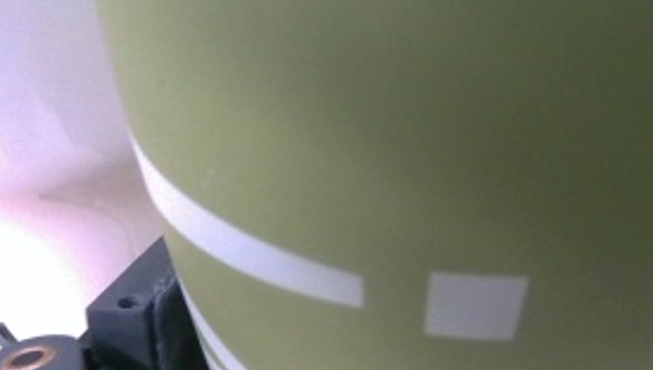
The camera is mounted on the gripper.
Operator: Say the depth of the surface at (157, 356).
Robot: 7 cm
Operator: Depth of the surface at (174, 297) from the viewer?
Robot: 8 cm
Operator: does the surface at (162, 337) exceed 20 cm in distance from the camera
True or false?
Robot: False
